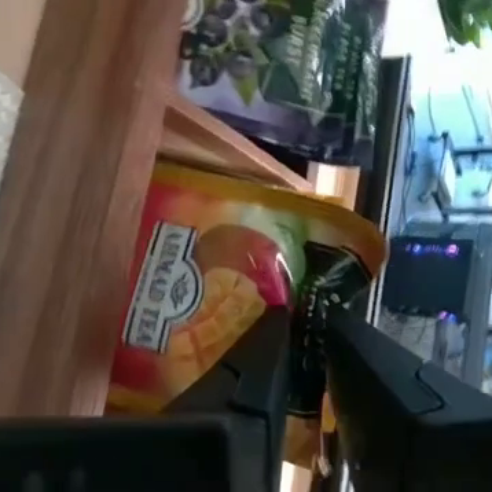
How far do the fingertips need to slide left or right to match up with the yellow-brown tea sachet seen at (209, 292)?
2.5 cm left, more or less.

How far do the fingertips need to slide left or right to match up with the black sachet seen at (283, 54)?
0.6 cm left, more or less.

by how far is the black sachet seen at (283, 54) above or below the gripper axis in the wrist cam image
Move 6.3 cm up.

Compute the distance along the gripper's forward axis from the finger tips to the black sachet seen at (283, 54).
It's 5.2 cm.

